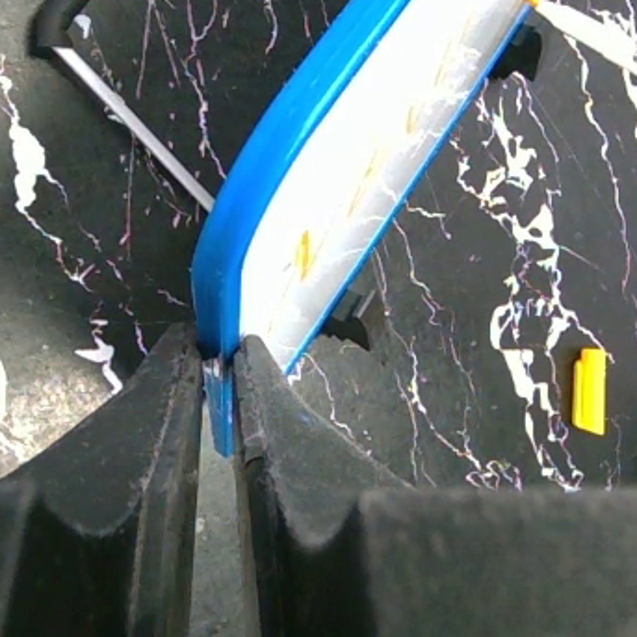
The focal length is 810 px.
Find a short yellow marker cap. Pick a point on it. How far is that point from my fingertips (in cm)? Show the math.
Where the fingertips would meet: pixel (213, 343), depth ≈ 14.9 cm
Short yellow marker cap: pixel (587, 405), depth ≈ 39.3 cm
Ahead = object depth − fingertip depth = 39.3 − 14.9 = 24.4 cm
Right of the fingertips ≈ 18.0 cm
Down from the fingertips ≈ 6.0 cm
Total distance = √(ahead² + right² + down²) = √(24.4² + 18.0² + 6.0²) = 30.9 cm
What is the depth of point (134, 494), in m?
0.073
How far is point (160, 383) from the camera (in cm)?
11.2
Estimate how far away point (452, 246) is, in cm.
35.8
